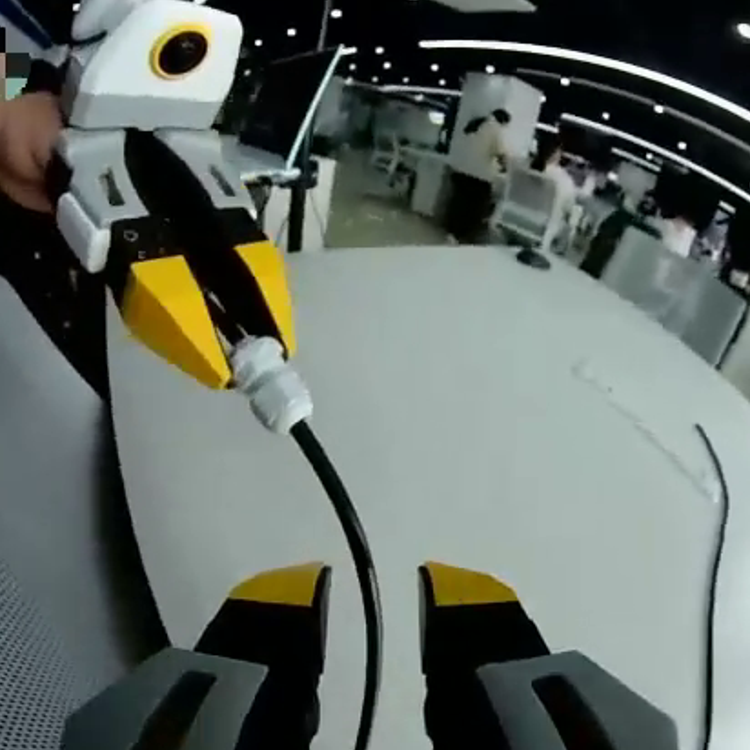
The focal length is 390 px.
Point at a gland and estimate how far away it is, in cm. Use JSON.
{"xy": [270, 383], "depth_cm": 11.6}
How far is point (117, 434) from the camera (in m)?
0.288
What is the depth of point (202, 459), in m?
0.290
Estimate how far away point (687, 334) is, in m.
0.780
